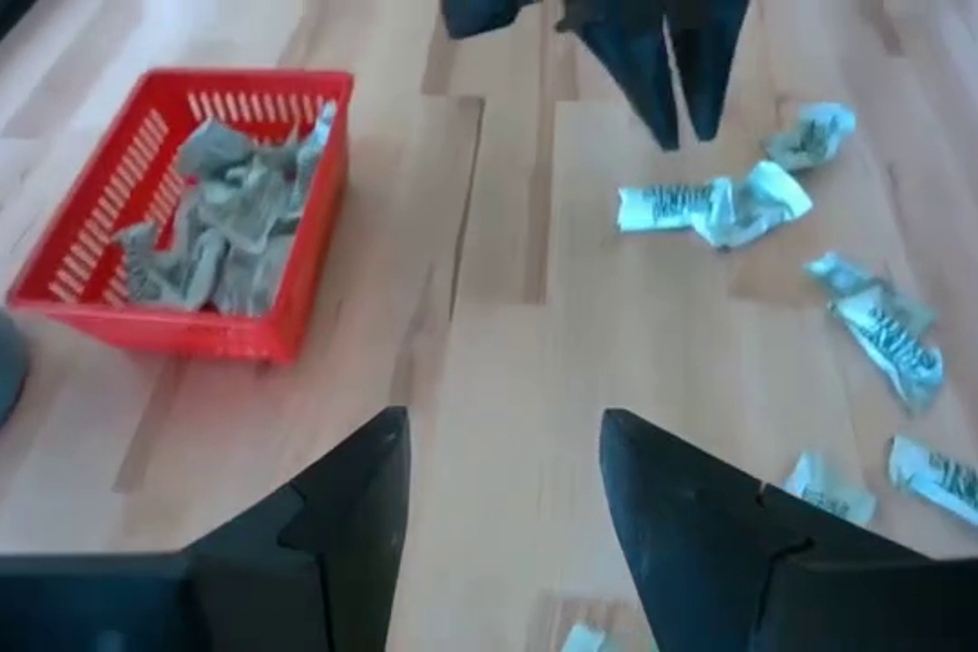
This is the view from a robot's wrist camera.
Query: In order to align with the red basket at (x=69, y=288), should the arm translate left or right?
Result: Hmm, left.
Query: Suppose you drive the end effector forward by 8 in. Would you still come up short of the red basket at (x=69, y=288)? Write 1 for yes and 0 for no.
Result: 0
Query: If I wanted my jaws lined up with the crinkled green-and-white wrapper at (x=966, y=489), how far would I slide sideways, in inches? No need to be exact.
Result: 7 in to the right, roughly.
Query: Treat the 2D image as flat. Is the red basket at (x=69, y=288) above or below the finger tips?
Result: In the 2D image, the red basket at (x=69, y=288) is above the finger tips.
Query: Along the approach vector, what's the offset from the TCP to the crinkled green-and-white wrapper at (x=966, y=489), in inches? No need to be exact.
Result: About 3 in.
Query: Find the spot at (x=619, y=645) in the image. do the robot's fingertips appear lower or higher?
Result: The robot's fingertips are higher in the image.
